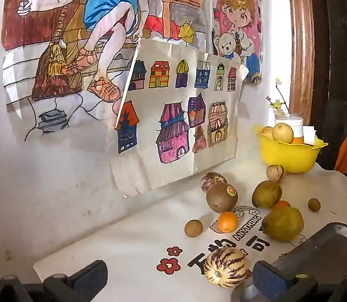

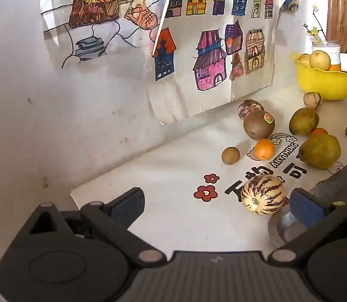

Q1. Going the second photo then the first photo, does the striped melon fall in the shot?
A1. yes

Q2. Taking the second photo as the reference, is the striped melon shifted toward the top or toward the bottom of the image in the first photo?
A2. toward the bottom

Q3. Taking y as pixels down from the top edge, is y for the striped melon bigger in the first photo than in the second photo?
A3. yes

